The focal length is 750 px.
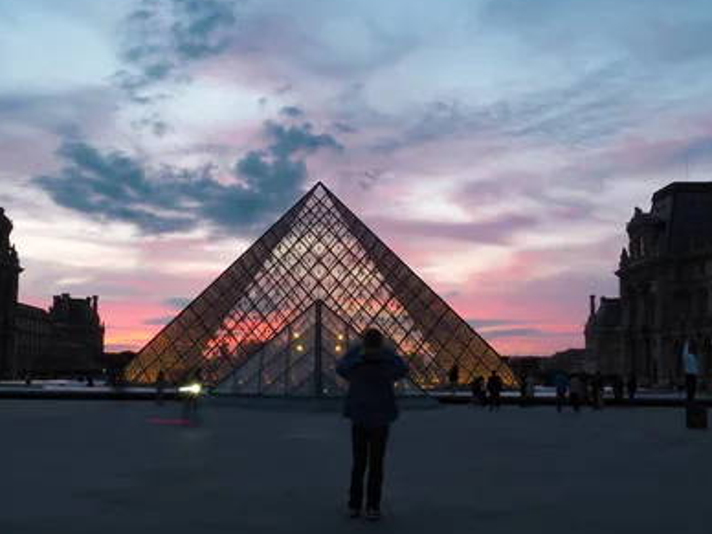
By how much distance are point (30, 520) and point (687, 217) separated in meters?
70.5

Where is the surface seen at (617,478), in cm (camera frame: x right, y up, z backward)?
(236, -192, -696)

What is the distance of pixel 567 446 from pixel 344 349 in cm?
991

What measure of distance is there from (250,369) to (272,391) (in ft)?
4.77

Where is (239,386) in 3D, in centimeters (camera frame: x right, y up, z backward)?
(-320, -327, -2039)

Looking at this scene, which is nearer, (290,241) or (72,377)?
(290,241)

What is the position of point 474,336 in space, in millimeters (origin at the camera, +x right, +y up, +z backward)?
(4338, -2600, -28269)

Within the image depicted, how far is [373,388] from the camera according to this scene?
5.01 metres

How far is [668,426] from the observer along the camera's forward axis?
15104 millimetres

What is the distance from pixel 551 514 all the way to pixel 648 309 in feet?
222

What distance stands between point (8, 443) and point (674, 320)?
2493 inches

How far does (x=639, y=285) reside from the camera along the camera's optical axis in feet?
225

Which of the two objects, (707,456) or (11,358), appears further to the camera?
(11,358)

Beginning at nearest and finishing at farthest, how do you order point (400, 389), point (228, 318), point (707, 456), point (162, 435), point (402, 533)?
point (402, 533), point (707, 456), point (162, 435), point (400, 389), point (228, 318)

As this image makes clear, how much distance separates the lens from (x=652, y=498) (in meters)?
5.78

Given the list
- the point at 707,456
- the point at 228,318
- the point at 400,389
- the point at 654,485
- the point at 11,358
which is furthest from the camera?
the point at 11,358

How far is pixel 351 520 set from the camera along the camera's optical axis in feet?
15.4

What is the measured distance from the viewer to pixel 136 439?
33.6ft

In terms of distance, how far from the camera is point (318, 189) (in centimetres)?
3228

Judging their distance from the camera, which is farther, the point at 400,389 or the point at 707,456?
the point at 400,389

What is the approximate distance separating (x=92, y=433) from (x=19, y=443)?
172cm

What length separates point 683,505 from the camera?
17.9 feet

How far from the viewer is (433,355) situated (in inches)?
1109
